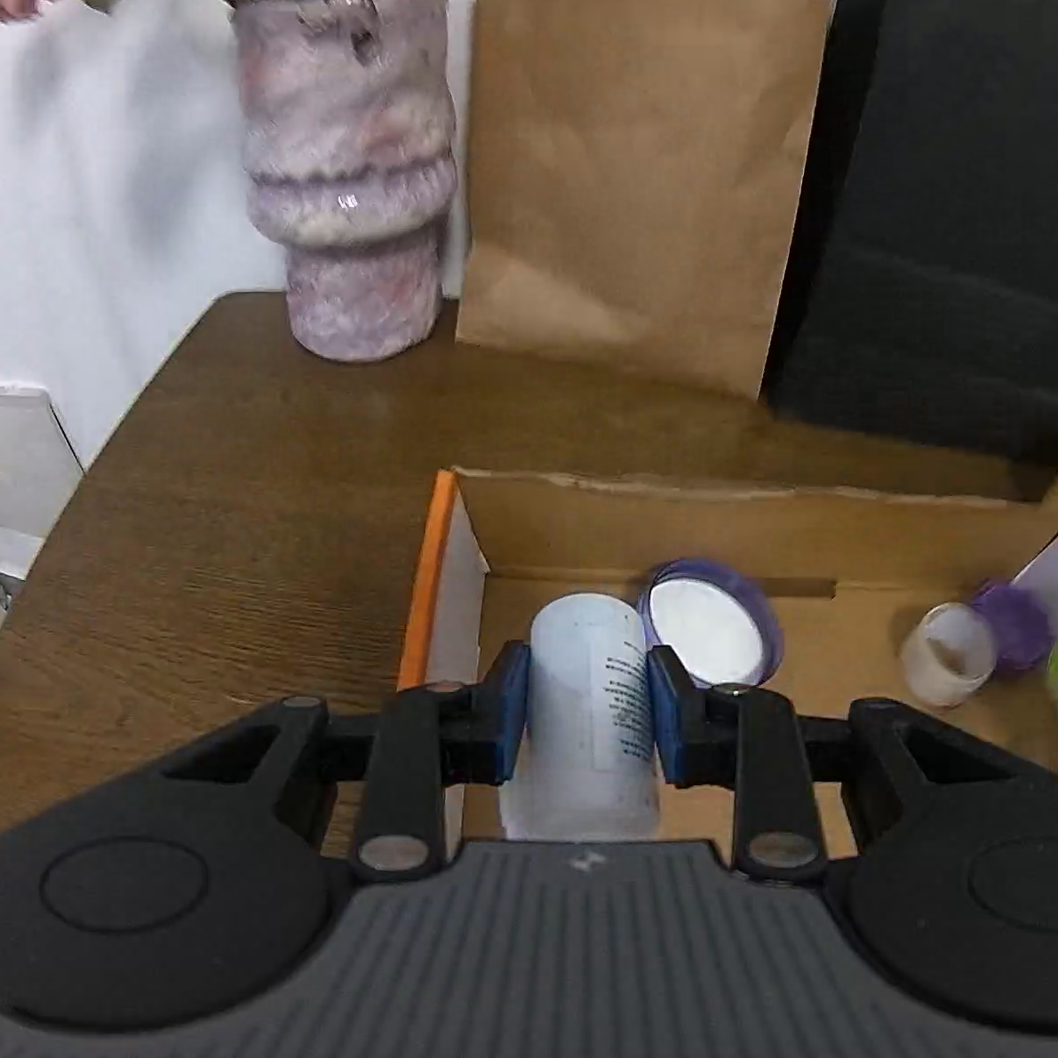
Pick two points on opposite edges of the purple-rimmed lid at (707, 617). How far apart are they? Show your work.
Physical span ≈ 7.1 cm
Opposite edges: (652, 573), (774, 671)
Apparent span = √((774 - 652)² + (671 - 573)²) = 156 px
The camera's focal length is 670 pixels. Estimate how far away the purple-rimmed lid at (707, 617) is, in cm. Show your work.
Distance from the camera = focal length × physical span / apparent span = 670 × 7.1 / 156 = 30.5 cm
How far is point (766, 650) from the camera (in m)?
0.288
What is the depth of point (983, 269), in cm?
32.6
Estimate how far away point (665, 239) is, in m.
0.374
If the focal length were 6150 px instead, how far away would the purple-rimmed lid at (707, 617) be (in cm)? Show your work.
Distance from the camera = focal length × physical span / apparent span = 6150 × 7.1 / 156 = 279.9 cm
